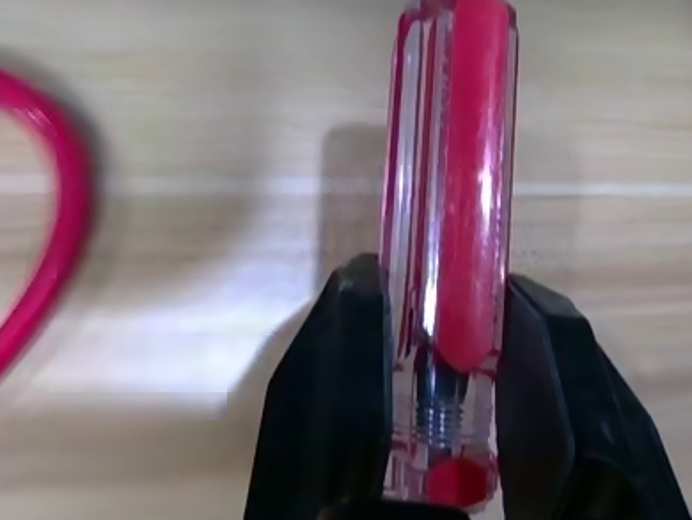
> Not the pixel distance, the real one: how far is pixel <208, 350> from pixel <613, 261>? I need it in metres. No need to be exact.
0.10 m
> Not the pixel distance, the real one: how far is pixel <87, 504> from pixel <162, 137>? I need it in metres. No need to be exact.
0.08 m
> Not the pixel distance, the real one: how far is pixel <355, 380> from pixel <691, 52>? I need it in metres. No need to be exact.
0.16 m
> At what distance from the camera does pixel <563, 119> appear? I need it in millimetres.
174 mm
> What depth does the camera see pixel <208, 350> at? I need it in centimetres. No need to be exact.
15 cm
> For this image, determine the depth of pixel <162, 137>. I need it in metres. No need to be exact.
0.16 m
